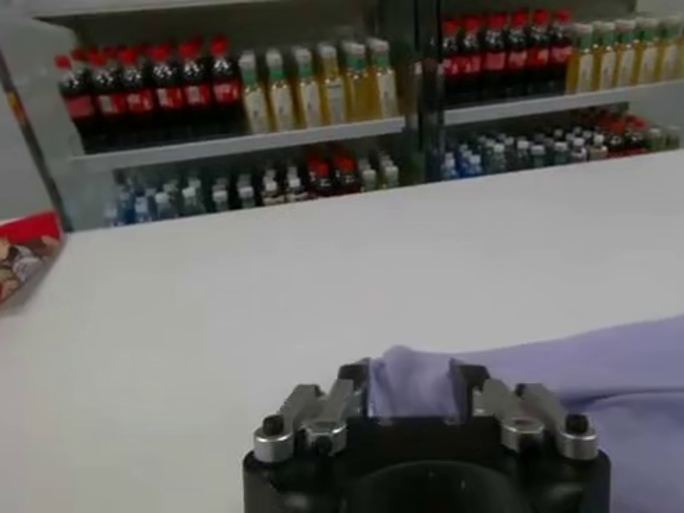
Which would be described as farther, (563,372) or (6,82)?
(6,82)

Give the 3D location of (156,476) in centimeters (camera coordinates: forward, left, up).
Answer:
(23.4, 9.1, -10.9)

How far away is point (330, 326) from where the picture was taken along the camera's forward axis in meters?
0.326

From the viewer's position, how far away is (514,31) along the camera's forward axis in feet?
4.195

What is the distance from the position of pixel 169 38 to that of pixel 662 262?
4.861 ft

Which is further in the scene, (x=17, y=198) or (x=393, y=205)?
(x=17, y=198)

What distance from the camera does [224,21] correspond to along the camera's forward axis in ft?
4.674

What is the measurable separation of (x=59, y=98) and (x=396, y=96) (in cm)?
86.6

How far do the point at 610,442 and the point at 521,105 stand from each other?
129.2cm

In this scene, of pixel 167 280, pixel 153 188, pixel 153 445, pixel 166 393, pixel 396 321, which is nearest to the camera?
pixel 153 445

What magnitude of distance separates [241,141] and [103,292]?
2.989ft

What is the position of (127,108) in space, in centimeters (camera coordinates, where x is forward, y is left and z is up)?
(121.5, 53.9, 37.4)

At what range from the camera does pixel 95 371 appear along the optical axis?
31.5 centimetres

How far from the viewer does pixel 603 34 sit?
4.260 ft

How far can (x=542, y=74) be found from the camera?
4.384ft

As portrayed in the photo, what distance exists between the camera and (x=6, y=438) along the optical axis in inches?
10.70

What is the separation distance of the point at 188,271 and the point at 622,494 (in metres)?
0.366

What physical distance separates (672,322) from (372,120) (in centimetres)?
112.6

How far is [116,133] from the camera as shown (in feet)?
4.095

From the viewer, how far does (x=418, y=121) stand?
123.0 centimetres

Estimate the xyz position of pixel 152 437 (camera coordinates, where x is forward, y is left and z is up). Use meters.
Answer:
(0.257, 0.103, -0.098)

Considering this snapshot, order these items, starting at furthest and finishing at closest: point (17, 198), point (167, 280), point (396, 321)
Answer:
point (17, 198), point (167, 280), point (396, 321)

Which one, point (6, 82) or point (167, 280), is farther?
point (6, 82)
